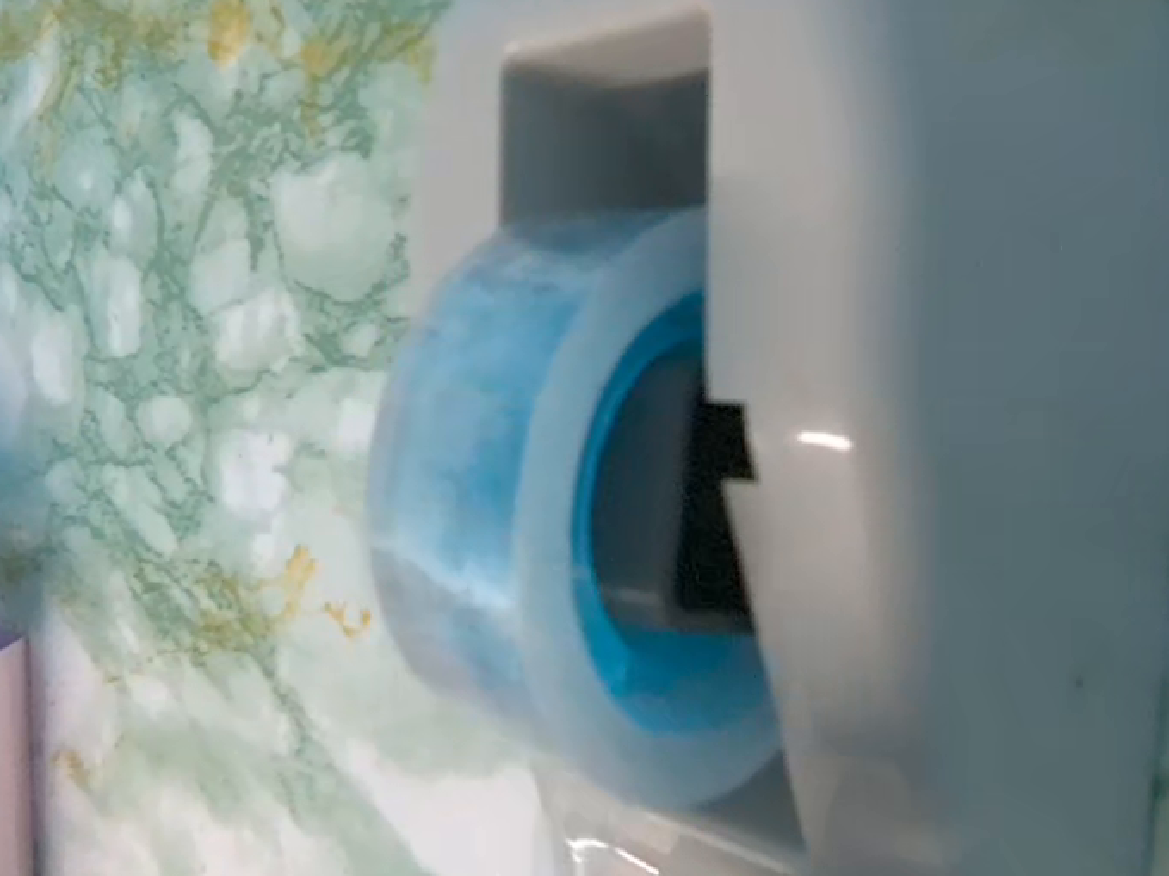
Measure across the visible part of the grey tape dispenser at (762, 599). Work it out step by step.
True span ≈ 7.0 cm
Endpoints: (372, 564), (1168, 636)
Span in the image = √((1168 − 372)² + (636 − 564)²) = 799 px
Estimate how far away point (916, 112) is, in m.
0.077
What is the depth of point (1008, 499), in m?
0.087
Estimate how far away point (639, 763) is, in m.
0.090
